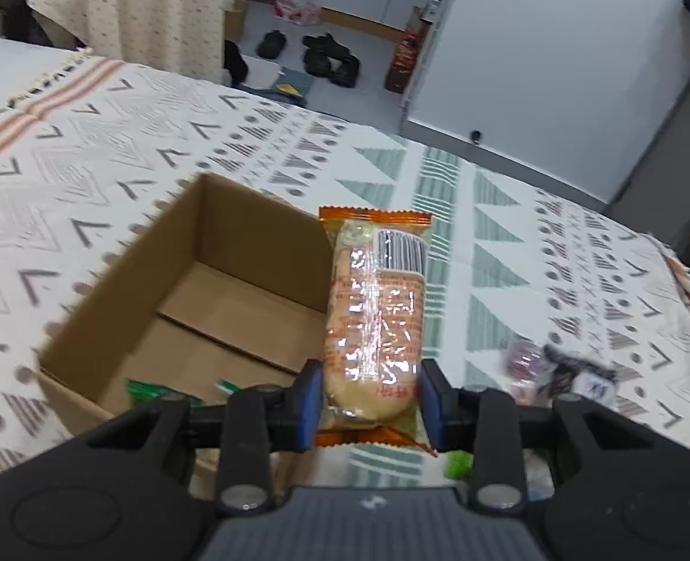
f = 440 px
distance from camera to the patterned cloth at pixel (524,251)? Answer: Around 51 centimetres.
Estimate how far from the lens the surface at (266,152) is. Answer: Depth: 54 centimetres.
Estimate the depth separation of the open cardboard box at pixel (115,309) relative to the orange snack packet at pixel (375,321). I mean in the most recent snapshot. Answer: About 10 centimetres.
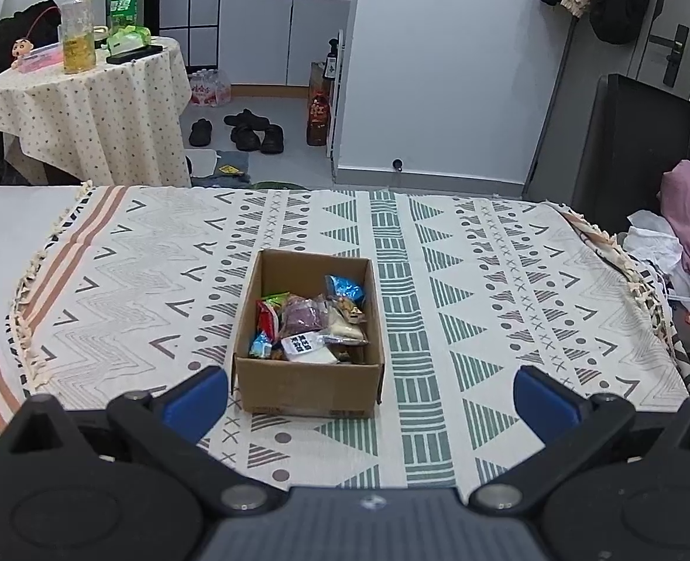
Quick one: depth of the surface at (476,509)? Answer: Somewhere near 6 centimetres.
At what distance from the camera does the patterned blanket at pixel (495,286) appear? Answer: Around 71 centimetres.
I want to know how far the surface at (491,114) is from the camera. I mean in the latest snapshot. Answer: The camera is 172 centimetres from the surface at (491,114).
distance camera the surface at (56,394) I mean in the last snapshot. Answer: About 45 centimetres.
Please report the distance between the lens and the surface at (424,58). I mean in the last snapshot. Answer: 156 centimetres.
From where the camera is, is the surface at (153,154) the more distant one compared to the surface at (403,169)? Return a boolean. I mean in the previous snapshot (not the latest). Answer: False
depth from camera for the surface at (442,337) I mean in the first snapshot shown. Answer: The camera is 40 centimetres from the surface at (442,337).
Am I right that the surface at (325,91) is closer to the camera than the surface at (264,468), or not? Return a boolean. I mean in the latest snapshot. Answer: False
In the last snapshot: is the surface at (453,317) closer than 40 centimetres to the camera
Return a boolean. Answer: False
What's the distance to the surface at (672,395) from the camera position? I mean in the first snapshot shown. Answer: I'd say 40 centimetres.
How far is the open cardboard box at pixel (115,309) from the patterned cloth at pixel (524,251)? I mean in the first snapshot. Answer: 45 centimetres
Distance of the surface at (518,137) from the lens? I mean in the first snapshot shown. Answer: Its depth is about 148 centimetres.
